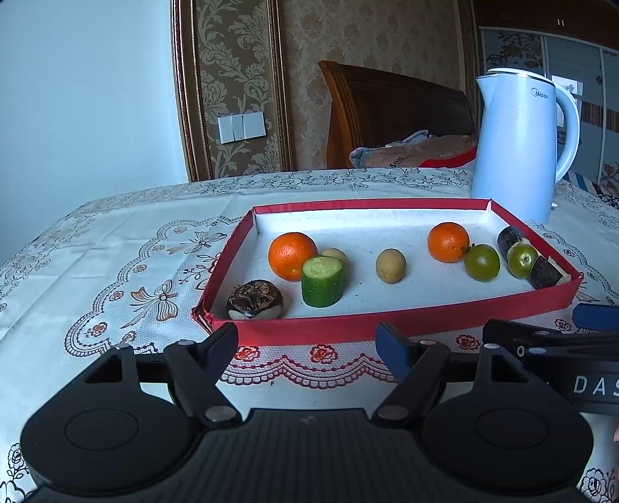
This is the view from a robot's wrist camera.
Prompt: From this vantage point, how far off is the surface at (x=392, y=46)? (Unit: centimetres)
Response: I'd say 136.4 centimetres.

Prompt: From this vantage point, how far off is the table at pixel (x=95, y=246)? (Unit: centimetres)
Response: I'd say 36.7 centimetres.

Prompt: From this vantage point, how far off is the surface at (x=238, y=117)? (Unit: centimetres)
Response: I'd say 88.9 centimetres.

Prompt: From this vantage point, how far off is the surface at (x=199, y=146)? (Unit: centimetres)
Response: I'd say 83.3 centimetres.

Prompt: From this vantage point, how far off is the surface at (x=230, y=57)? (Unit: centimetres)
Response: I'd say 79.0 centimetres.

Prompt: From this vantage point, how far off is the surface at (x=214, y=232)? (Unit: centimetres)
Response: I'd say 37.6 centimetres.

